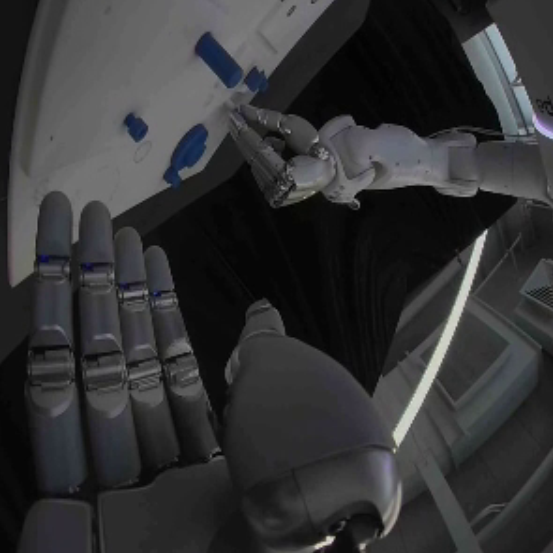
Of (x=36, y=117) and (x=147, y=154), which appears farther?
(x=147, y=154)

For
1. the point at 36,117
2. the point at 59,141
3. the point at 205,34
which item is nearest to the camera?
the point at 36,117

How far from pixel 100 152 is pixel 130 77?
4.8 centimetres

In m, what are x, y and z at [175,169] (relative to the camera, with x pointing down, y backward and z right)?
(-0.118, -0.309, -0.130)

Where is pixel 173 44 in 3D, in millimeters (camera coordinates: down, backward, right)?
(-124, -131, -60)

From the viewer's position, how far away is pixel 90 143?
0.12m

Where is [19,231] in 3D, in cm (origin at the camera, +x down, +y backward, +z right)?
(-3.2, -11.3, -17.3)

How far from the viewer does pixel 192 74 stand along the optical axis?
0.18 meters

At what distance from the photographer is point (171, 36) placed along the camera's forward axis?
125 mm

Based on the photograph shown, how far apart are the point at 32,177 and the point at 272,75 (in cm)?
42.9

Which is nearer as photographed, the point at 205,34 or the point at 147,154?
the point at 205,34

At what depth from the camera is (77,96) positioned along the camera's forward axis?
0.09m

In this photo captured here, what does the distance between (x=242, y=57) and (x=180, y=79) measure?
4.26 inches

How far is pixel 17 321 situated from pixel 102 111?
213 mm

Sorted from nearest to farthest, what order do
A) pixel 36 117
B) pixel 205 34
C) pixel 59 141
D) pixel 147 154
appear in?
pixel 36 117 → pixel 59 141 → pixel 205 34 → pixel 147 154

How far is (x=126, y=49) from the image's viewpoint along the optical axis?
101mm

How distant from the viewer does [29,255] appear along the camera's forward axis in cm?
13.6

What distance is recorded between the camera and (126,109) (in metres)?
0.14

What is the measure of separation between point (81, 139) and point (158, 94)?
0.227ft

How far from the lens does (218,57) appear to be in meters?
0.16

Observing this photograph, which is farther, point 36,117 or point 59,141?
point 59,141

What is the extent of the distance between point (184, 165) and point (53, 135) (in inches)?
9.21

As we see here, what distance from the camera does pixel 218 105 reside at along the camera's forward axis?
30.5 cm
